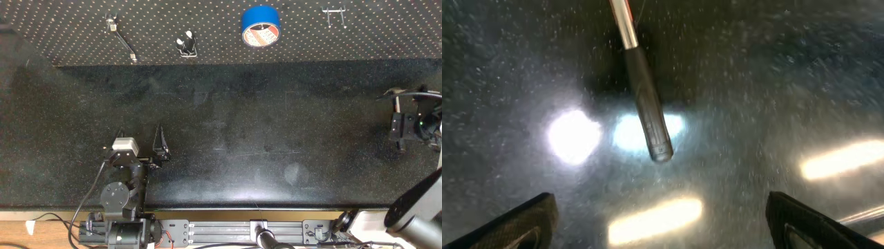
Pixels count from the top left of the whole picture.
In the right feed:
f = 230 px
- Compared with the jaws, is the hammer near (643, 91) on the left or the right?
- left
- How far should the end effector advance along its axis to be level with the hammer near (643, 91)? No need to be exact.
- 7 centimeters
